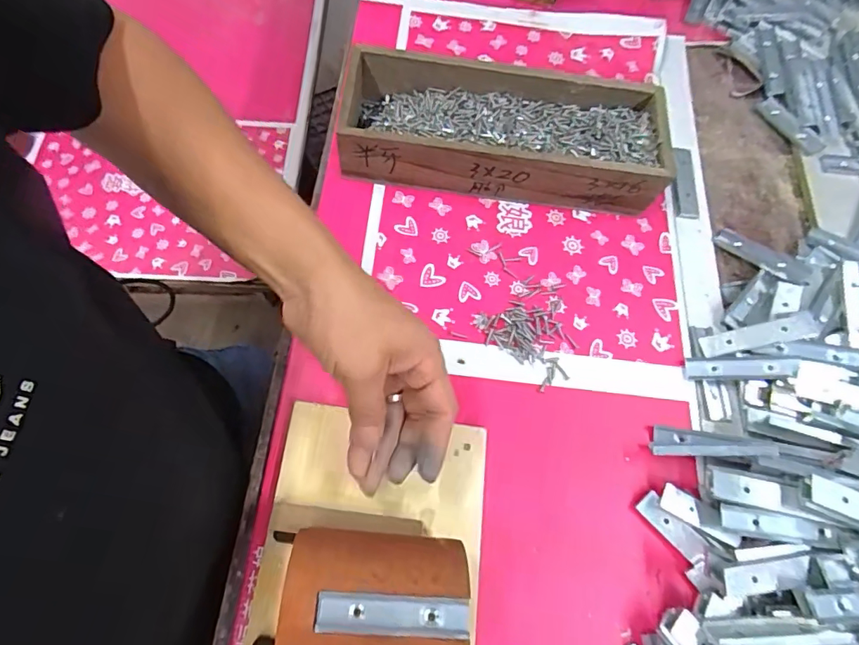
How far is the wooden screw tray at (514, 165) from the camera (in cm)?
44.7
